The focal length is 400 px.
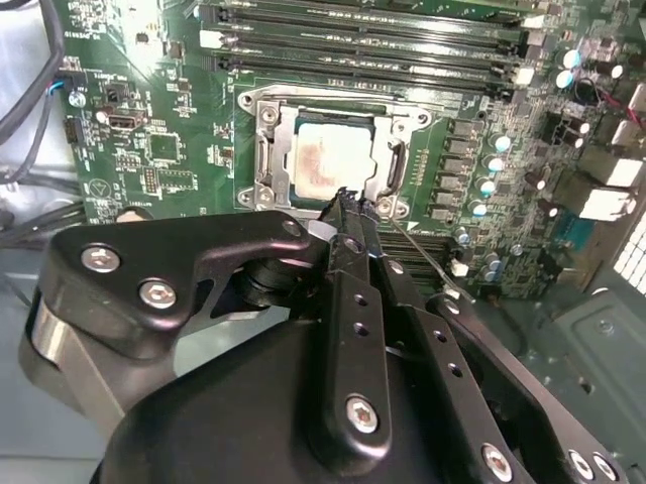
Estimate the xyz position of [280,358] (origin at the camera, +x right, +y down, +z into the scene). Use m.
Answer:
(-0.008, 0.022, 0.074)

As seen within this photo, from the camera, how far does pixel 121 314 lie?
0.064m

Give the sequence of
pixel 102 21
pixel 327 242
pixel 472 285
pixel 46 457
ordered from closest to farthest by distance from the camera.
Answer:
pixel 327 242, pixel 46 457, pixel 102 21, pixel 472 285

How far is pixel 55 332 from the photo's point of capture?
0.069m

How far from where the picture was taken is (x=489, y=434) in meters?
0.069

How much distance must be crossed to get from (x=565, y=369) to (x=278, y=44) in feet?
0.744

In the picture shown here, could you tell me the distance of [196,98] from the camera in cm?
20.7

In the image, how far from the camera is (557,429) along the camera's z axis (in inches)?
3.28

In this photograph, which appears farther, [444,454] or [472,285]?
[472,285]

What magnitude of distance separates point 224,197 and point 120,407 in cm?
18.5

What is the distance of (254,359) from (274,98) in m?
0.164

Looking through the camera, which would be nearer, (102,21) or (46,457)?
(46,457)

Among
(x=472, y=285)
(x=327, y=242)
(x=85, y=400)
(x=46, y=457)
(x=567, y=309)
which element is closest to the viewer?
(x=85, y=400)

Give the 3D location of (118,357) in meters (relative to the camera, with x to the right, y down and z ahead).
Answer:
(-0.034, 0.020, 0.067)

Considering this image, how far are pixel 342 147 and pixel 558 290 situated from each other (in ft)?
0.558

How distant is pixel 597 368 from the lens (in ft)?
0.651

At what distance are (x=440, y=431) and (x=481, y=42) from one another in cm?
18.8

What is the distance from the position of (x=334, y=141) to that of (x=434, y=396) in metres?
0.160

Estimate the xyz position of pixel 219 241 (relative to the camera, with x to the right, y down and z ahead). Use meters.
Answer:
(-0.023, 0.000, 0.090)

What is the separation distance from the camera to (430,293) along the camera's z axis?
0.275 metres

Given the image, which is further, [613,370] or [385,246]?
[385,246]

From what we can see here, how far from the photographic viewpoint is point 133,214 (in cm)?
23.4

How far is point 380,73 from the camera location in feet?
0.660
